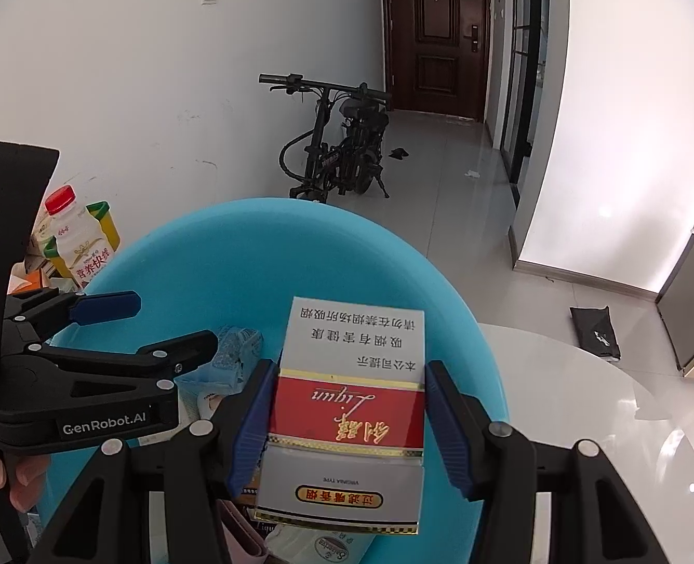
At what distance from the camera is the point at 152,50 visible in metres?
0.636

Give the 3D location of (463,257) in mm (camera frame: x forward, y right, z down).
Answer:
(1525, 581, -124)

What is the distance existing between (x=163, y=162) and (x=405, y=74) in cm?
338.4

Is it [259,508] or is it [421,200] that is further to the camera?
[421,200]

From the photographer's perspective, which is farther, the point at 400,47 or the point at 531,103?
the point at 400,47

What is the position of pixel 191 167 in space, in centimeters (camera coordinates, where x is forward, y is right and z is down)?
(98.9, -55.1, -40.8)

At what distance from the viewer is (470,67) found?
9.354ft

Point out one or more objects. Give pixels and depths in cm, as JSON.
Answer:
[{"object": "blue basin", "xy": [297, 248], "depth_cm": 20.7}, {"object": "carton", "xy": [349, 404], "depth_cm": 10.4}]

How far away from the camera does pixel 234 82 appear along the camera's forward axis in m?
1.054

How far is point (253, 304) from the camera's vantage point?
24.6 centimetres

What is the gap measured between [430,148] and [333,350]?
9.438 ft

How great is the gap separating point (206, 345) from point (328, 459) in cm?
9.9

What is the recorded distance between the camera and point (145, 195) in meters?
0.817

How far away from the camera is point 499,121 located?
250.2 centimetres

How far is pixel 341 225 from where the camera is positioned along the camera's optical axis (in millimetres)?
187

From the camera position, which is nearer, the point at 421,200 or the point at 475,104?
the point at 421,200

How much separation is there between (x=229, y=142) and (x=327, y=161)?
41.9 centimetres

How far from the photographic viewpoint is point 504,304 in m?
1.280
